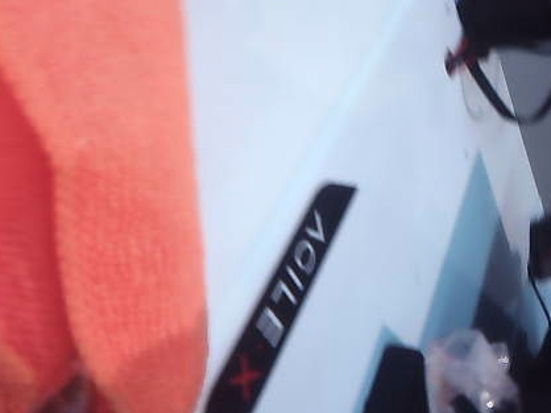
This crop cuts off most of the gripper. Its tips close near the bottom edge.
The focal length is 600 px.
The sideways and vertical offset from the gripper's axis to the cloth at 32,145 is 4.8 centimeters to the left and 2.4 centimeters up.
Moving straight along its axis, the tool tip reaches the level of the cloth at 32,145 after 4.1 centimeters.
